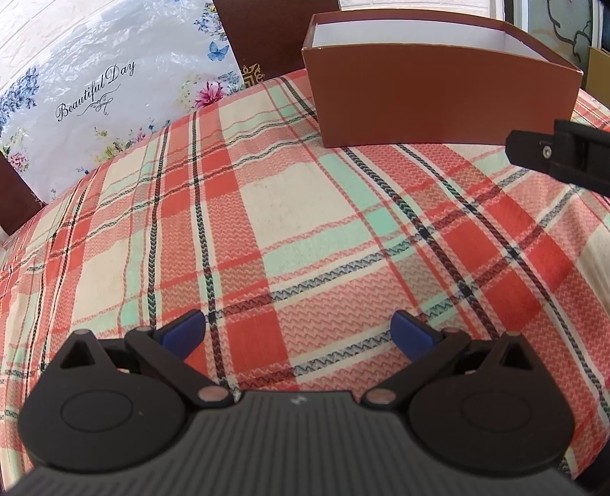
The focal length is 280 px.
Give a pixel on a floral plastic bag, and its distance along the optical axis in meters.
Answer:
[95, 95], 0.326 meters

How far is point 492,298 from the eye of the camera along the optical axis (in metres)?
0.136

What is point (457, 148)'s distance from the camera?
22.4 cm

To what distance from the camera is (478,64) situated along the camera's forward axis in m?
0.155

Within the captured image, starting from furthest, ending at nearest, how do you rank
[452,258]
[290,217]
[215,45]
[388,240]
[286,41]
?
[286,41]
[215,45]
[290,217]
[388,240]
[452,258]

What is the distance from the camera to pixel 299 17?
0.356 m

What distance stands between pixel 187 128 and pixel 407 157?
0.296 m

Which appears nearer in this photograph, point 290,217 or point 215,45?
point 290,217

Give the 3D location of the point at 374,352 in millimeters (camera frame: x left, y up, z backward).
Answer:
(-41, -56, -137)

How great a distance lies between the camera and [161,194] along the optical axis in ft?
0.899

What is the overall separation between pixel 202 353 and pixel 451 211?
19.2 cm

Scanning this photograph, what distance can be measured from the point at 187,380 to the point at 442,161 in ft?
0.795

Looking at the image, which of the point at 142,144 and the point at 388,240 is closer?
the point at 388,240

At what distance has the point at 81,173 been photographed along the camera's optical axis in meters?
0.403

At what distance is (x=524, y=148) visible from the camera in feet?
0.305

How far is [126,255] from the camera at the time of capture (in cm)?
22.8

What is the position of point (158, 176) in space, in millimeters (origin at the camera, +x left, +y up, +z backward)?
(162, 80, -299)

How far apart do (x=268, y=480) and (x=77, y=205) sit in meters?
0.422
